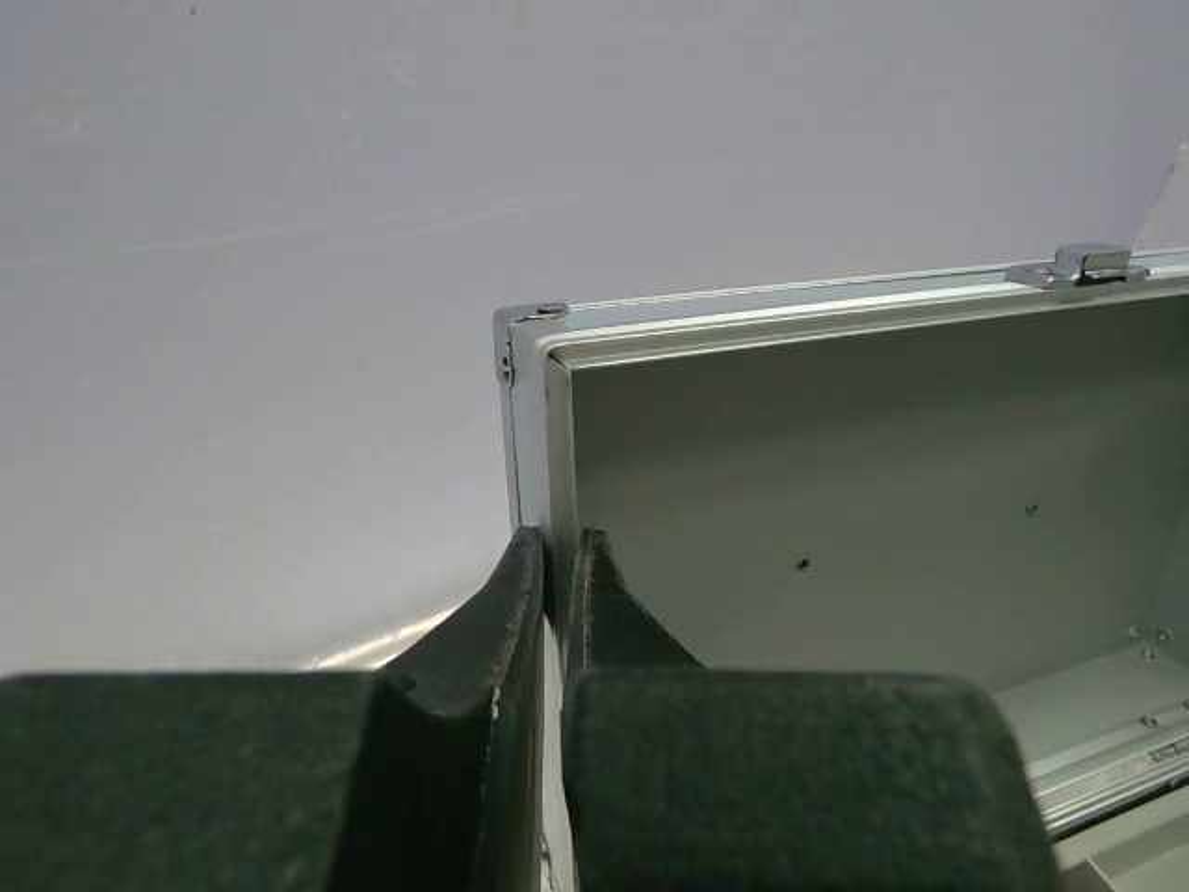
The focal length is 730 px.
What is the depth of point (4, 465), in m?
0.263
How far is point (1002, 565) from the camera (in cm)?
23.4
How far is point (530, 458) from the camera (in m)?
0.132
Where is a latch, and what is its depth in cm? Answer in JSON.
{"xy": [1084, 264], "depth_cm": 15.7}
